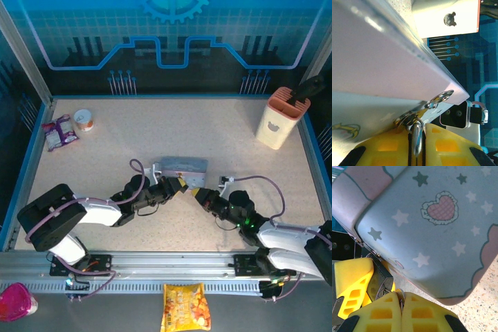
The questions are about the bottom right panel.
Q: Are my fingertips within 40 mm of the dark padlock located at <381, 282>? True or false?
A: True.
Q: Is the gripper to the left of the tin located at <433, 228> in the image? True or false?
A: True.
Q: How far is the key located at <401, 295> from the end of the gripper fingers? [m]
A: Around 0.010 m.
